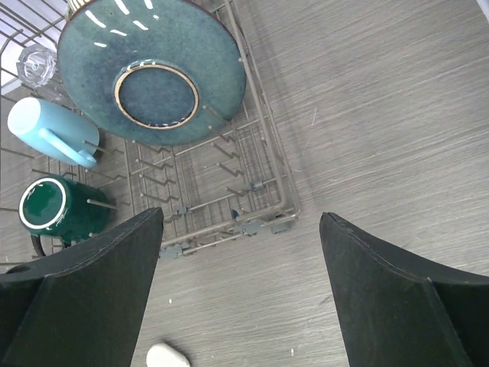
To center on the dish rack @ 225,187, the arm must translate left.
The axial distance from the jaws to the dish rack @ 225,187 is 195mm.
